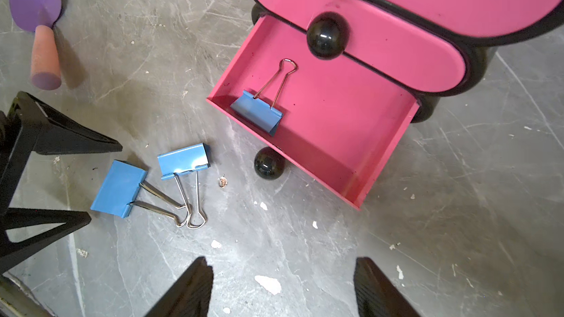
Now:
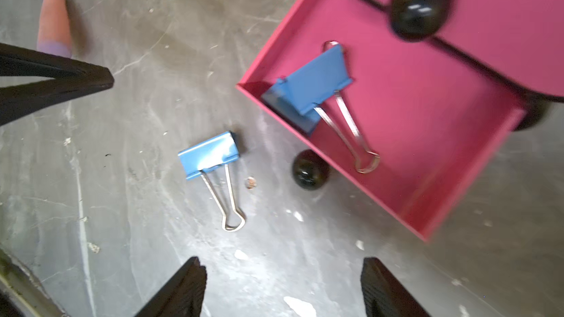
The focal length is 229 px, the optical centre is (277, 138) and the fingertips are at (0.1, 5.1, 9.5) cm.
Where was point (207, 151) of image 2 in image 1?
[183, 157]
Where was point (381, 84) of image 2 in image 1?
[323, 91]
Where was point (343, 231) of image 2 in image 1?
[300, 215]
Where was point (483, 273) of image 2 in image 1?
[411, 237]
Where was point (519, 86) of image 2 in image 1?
[408, 86]
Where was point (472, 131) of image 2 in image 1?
[390, 123]
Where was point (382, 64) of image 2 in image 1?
[324, 76]
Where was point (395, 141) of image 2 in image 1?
[335, 136]
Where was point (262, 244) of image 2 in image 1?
[234, 233]
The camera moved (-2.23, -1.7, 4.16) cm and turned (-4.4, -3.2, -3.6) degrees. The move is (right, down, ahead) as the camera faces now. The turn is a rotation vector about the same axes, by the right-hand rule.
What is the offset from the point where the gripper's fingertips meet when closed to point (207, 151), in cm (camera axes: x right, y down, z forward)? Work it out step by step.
Same point in image 1: (183, 157)
Lens distortion: small, but non-square pixels can throw off triangulation
Depth by eye ≈ 20.2 cm
Right of the camera = (x - centre x) * depth / focal length = (207 - 277) * 20.2 / 229 = -6.2 cm
Down from the camera = (y - centre y) * depth / focal length = (151 - 138) * 20.2 / 229 = 1.1 cm
From the fingertips = (right, down, depth) - fingertips = (-6.2, 1.1, 20.2) - (0.1, 5.1, 9.5) = (-6.3, -4.0, 10.7) cm
Between the fingers? no
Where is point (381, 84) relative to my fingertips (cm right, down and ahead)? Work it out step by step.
Same point in image 1: (323, 91)
Lens distortion: small
Without the rotation = (323, 91) rotated by (4.4, 3.2, 3.6) degrees = (341, 75)
Disparity in x = 341 - 381 = -40 px
Pixels from centre = 341 - 277 = 64 px
Depth = (focal length * move right - pixels from centre * move ahead) / disparity = (229 * (-2.23) - 64 * 4.16) / (-40) = (-510.67 - 266.24) / (-40) = -776.91 / (-40) = 19.4 cm
Right of the camera ≈ 8.8 cm
Down from the camera ≈ -4.3 cm
From the fingertips = (right, down, depth) - fingertips = (8.8, -4.3, 19.4) - (0.1, 5.1, 9.5) = (8.7, -9.4, 9.9) cm
Between the fingers? no
